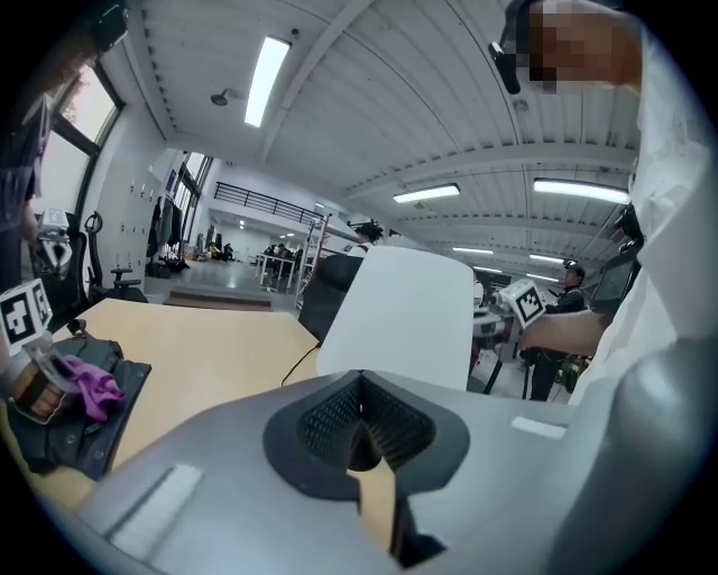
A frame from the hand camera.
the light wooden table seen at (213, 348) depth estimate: 0.4 metres
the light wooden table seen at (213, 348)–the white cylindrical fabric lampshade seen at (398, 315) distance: 0.6 metres
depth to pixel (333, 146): 2.2 metres
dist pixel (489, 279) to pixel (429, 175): 3.9 metres
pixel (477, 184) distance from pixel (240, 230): 5.6 metres
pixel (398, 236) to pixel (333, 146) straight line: 2.9 metres
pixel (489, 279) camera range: 4.4 metres
